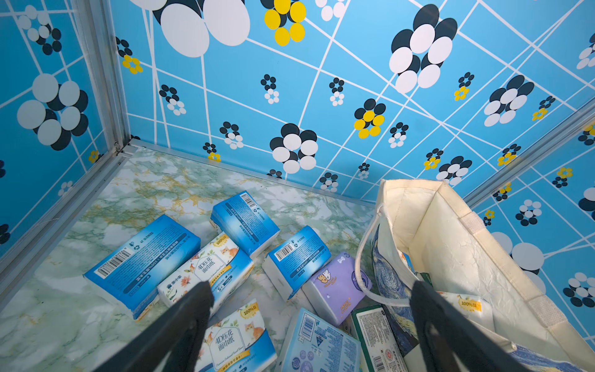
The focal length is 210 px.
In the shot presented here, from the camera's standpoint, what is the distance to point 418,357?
402 mm

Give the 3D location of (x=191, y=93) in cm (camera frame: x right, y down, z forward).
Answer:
(-29.3, -19.4, 52.7)

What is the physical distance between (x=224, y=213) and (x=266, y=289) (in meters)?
0.182

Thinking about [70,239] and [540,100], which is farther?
[540,100]

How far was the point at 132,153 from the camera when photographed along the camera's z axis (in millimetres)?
542

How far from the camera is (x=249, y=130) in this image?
60.5 cm

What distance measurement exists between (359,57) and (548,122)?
0.665 m

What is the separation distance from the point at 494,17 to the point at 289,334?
2.505 ft

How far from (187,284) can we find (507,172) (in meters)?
1.029

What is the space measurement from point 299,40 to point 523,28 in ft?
1.720

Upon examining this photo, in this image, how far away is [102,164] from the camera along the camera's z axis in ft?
1.670

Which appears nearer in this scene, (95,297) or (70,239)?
(95,297)

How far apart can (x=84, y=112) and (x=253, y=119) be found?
0.357m

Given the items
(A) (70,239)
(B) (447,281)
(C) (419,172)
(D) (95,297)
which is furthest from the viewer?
(C) (419,172)

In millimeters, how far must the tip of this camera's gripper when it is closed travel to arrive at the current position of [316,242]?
431

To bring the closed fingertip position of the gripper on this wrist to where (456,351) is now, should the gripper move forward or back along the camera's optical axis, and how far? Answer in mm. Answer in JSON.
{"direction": "back", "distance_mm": 32}

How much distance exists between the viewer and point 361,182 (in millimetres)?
774

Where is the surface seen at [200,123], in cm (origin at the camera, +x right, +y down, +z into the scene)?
(-29.7, -13.6, 58.0)

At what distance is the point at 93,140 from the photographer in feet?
1.620

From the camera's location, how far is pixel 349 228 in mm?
681

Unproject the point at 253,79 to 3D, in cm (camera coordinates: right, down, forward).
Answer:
(-13.4, -22.2, 51.6)

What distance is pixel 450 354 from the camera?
74 millimetres

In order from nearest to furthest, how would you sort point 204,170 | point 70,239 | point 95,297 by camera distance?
1. point 95,297
2. point 70,239
3. point 204,170

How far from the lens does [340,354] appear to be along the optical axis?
382 mm

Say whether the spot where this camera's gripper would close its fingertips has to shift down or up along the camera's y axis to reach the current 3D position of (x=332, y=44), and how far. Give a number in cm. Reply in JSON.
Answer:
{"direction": "up", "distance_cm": 33.0}

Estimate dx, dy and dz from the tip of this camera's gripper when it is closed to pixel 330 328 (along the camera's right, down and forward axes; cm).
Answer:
(4.4, 22.9, 30.9)

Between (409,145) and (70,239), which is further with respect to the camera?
(409,145)
